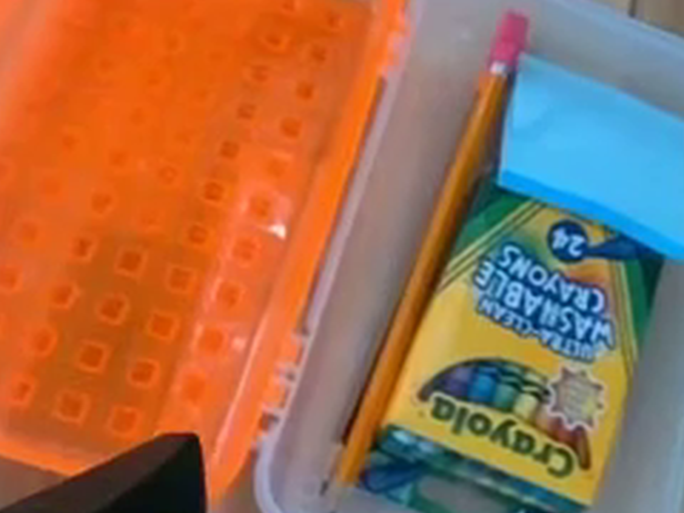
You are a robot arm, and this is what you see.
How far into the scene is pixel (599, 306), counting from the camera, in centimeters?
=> 31.0
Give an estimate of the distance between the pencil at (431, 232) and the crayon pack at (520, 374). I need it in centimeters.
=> 6.2
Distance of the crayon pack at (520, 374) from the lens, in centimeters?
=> 29.4
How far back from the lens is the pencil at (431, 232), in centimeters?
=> 32.6
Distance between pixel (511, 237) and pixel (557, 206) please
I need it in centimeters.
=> 2.1
